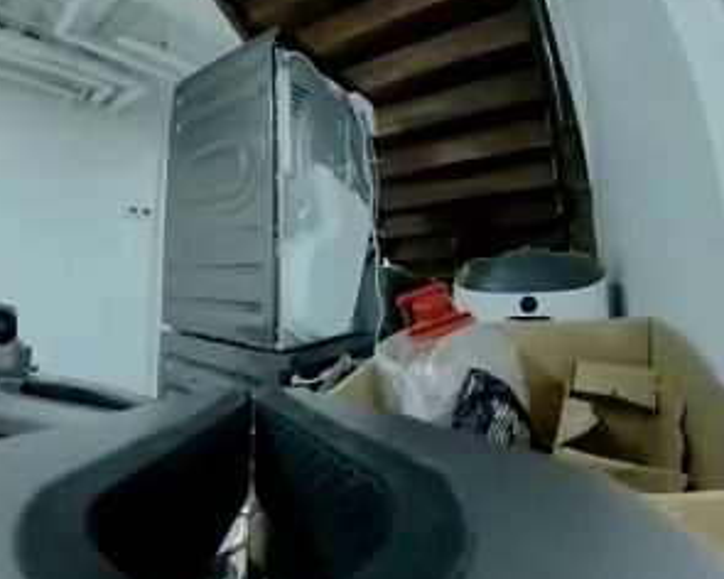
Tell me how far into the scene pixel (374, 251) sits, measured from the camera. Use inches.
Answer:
44.3 inches
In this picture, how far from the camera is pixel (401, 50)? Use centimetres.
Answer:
151.0 centimetres
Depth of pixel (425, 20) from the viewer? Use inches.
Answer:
52.3 inches
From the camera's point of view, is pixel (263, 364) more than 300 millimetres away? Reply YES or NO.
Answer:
YES
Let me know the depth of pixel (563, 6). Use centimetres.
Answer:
129.3 centimetres
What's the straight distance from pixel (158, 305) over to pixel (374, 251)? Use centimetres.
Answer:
203.8 centimetres
